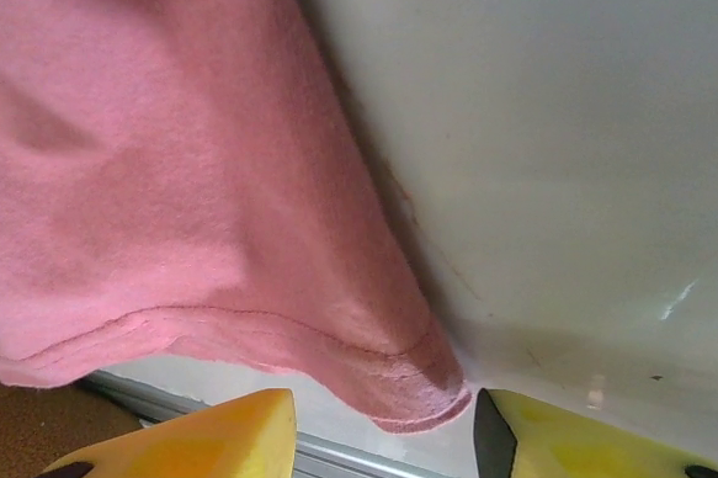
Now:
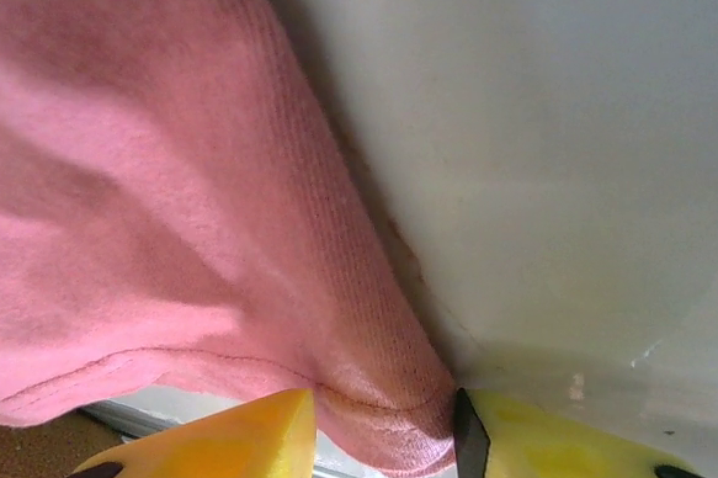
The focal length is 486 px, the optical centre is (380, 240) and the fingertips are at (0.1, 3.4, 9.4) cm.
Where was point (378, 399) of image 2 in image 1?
[369, 341]
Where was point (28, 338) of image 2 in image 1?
[52, 285]
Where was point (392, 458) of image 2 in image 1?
[386, 407]
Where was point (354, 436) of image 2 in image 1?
[351, 383]
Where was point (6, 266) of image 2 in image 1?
[34, 211]
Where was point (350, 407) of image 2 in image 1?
[345, 352]
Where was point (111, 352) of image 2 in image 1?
[128, 311]
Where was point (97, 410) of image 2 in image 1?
[117, 391]
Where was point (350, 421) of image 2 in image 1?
[346, 367]
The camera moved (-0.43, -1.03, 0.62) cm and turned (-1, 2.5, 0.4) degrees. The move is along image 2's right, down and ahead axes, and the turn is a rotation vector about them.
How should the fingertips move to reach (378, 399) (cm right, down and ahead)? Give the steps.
In image 1: (369, 341)
Lens distortion: small
Without the rotation = (369, 341) rotated by (1, -2.5, -0.4) degrees = (348, 333)
Disparity in y = 333 − 399 = -66 px
Pixels from centre = 333 − 240 = 93 px
Depth = (focal length × move down − pixels from centre × move ahead) ÷ disparity = (486 × (-1.03) − 93 × 0.62) ÷ (-66) = (-500.58 − 57.66) ÷ (-66) = -558.24 ÷ (-66) = 8.5 cm
Right of the camera = (x − centre x) × depth ÷ focal length = (378 − 380) × 8.5 ÷ 486 = 0.0 cm
Down from the camera = (y − centre y) × depth ÷ focal length = (399 − 240) × 8.5 ÷ 486 = 2.8 cm
From the fingertips = (right, down, depth) − fingertips = (0.0, 2.8, 8.5) − (0.1, 3.4, 9.4) = (-0.1, -0.6, -0.9) cm
Between the fingers? yes
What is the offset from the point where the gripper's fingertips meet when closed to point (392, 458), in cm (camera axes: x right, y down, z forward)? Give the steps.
In image 1: (386, 407)
Lens distortion: small
Without the rotation = (386, 407) rotated by (1, -2.5, -0.4) degrees = (366, 398)
Disparity in y = 398 − 458 = -60 px
Pixels from centre = 398 − 240 = 158 px
Depth = (focal length × move down − pixels from centre × move ahead) ÷ disparity = (486 × (-1.03) − 158 × 0.62) ÷ (-60) = (-500.58 − 97.96) ÷ (-60) = -598.54 ÷ (-60) = 10.0 cm
Right of the camera = (x − centre x) × depth ÷ focal length = (392 − 380) × 10.0 ÷ 486 = 0.2 cm
Down from the camera = (y − centre y) × depth ÷ focal length = (458 − 240) × 10.0 ÷ 486 = 4.5 cm
From the fingertips = (right, down, depth) − fingertips = (0.2, 4.5, 10.0) − (0.1, 3.4, 9.4) = (0.1, 1.1, 0.6) cm
Between the fingers? maybe
